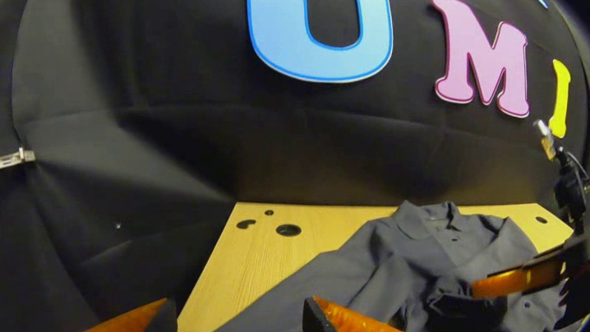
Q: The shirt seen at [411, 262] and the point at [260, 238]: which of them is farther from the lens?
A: The point at [260, 238]
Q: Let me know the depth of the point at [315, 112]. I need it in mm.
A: 539 millimeters
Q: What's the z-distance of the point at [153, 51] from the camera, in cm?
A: 43.4 centimeters
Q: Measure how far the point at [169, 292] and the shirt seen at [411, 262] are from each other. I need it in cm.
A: 61.1 centimeters
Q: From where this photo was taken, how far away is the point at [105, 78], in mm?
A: 435 millimeters
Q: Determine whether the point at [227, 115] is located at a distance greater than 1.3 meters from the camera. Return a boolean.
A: False
